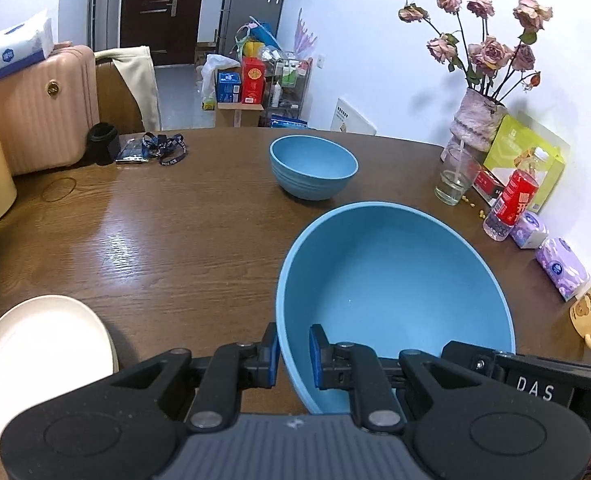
1. The point at (161,87) is further than the point at (371,98) by how much in millimetres?
1775 millimetres
2. For this image, determine the depth of the point at (164,124). Use millimetres.
2323 millimetres
3. What's the camera depth reading for the point at (404,84) in millimetres?
1067 millimetres
